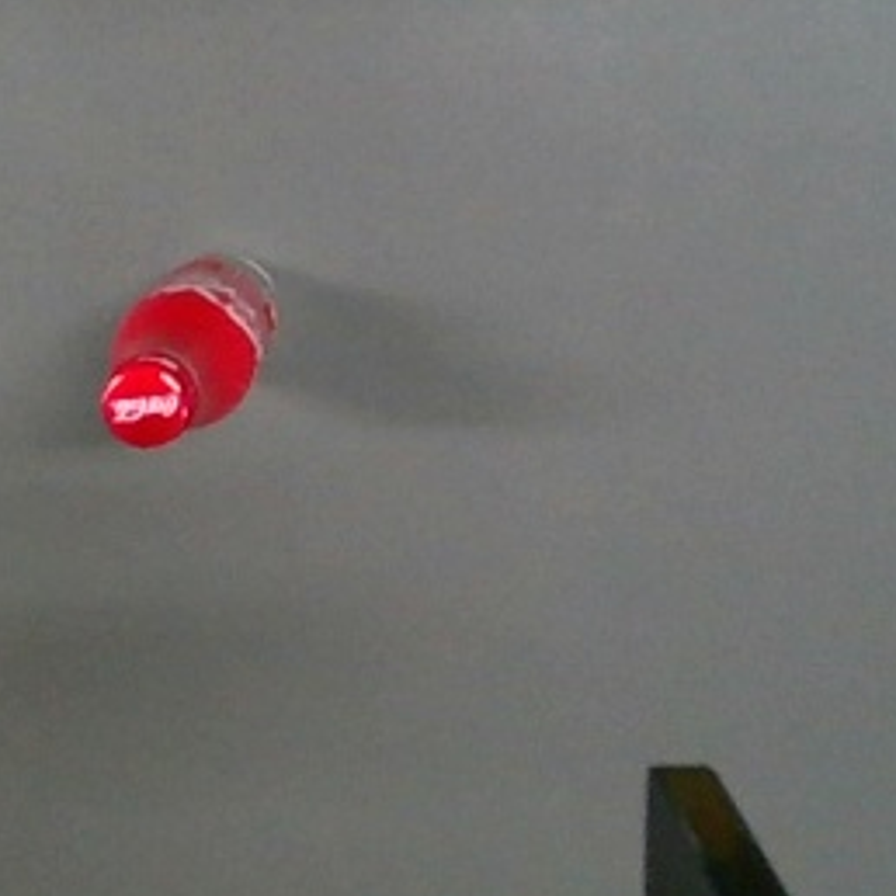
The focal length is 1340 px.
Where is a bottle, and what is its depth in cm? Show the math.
Position in the image: (192, 345)
Endpoints: (121, 320), (249, 384)
Apparent span = √((249 - 121)² + (384 - 320)²) = 143 px
True span ≈ 4.9 cm
Distance = focal length · true span / apparent span = 1340 · 4.9 / 143 = 45.9 cm
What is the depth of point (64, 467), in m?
0.59
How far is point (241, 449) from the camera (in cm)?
59.1
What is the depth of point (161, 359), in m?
0.42
